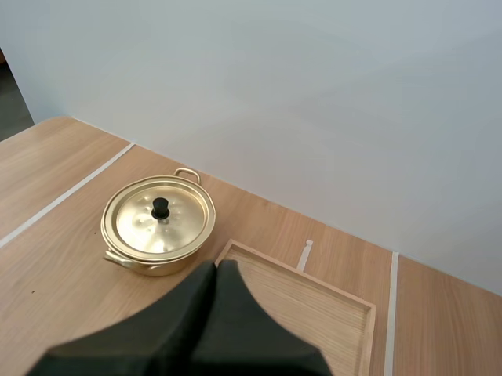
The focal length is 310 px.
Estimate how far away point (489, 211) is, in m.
0.470
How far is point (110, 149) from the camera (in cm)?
67.5
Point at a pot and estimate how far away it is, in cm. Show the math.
Pixel: (159, 227)
Endpoints: (104, 240), (215, 211)
Span in pixels = √((215 − 104)² + (240 − 211)²) = 115 px
True span ≈ 16.6 cm
Distance from the camera = focal length × true span / span in pixels = 310 × 16.6 / 115 = 44.7 cm
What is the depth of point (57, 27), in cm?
57.5
